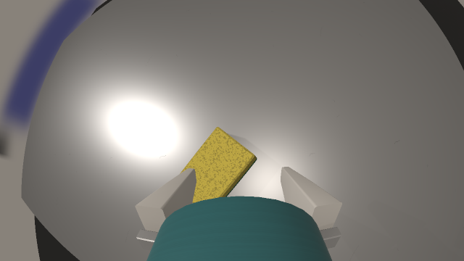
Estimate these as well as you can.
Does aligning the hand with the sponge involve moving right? No.
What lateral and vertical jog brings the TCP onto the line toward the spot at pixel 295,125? Correction is 7.2 centimetres to the right and 0.4 centimetres up.
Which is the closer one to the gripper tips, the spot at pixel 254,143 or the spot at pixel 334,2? The spot at pixel 254,143 is the closer one.
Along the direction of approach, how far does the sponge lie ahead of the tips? 7.0 centimetres more.
